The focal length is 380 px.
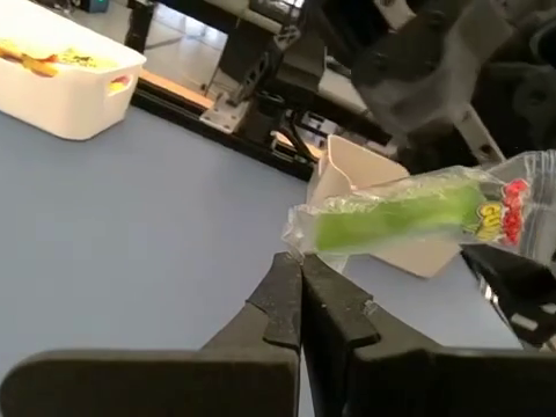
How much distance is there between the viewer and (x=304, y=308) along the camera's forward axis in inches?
3.38

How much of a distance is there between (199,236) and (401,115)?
24.0 cm

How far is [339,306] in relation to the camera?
7.3cm

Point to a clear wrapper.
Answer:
(421, 217)

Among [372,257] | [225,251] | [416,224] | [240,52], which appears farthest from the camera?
[240,52]

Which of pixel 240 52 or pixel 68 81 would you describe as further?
pixel 240 52

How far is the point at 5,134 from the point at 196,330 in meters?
0.271

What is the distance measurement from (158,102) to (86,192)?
0.793ft

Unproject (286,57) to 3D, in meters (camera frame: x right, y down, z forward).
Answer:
(0.010, -0.190, 0.475)

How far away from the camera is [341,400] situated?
0.066 m

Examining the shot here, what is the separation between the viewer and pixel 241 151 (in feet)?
1.778

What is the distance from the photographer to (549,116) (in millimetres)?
165

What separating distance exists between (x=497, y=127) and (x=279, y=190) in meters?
0.339

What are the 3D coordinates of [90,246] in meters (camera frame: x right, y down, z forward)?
(-0.142, 0.029, 0.278)

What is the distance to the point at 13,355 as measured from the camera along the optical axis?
0.192 meters

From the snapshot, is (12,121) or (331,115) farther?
(331,115)

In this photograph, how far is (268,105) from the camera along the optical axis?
532 mm

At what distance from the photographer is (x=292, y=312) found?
0.230 ft
